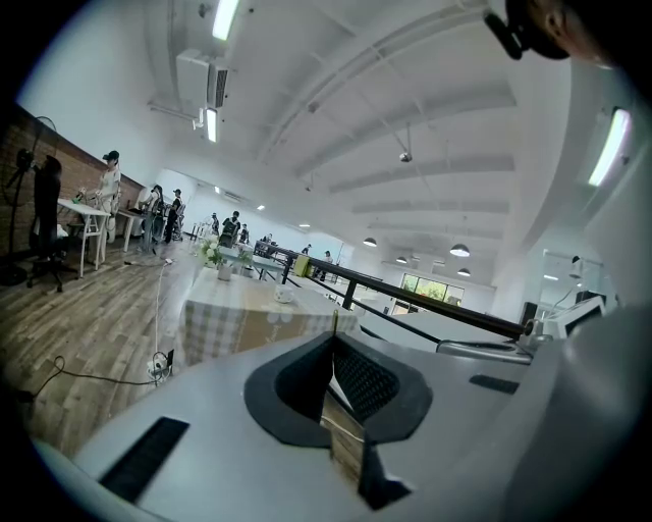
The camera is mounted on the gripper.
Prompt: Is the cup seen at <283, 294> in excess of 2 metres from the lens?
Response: No

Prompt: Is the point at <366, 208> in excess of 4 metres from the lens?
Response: Yes

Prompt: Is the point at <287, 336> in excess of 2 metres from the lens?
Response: No

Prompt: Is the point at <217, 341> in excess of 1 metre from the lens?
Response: No

